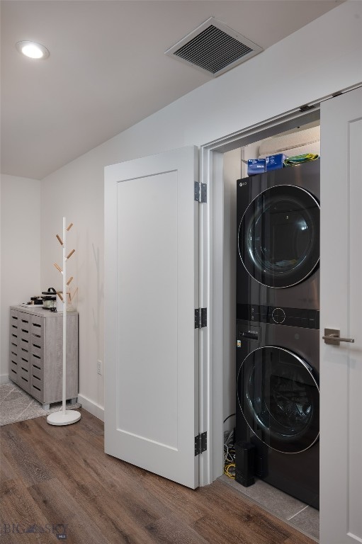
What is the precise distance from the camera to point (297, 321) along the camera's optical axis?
6.94 ft

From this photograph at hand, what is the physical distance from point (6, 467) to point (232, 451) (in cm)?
153

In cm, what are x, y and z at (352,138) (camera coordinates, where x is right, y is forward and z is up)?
(73, 161, 57)

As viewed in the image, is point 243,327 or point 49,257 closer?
point 243,327

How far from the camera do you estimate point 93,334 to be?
358 cm

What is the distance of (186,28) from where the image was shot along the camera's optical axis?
179cm

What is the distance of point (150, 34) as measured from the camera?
6.02 feet

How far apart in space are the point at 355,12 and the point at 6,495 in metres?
3.00

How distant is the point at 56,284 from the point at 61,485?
2.47m

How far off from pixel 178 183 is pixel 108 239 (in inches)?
28.7

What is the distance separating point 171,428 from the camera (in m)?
2.37

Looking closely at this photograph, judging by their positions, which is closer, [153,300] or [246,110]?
[246,110]

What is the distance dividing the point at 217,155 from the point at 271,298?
96 centimetres

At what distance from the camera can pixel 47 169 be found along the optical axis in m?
4.31

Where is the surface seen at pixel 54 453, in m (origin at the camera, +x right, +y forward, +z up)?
(-0.91, 2.73, -1.31)

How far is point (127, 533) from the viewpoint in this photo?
187 cm

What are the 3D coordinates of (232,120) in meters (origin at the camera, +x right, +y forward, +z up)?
(0.29, 2.15, 0.86)

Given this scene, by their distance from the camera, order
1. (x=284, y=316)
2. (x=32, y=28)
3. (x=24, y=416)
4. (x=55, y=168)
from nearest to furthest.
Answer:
1. (x=32, y=28)
2. (x=284, y=316)
3. (x=24, y=416)
4. (x=55, y=168)

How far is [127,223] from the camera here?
8.60 ft

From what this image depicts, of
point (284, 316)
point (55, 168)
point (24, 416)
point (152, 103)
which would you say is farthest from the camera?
point (55, 168)

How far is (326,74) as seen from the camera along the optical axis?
1691mm

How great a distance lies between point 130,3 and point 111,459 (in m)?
2.68

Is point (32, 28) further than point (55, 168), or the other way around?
point (55, 168)
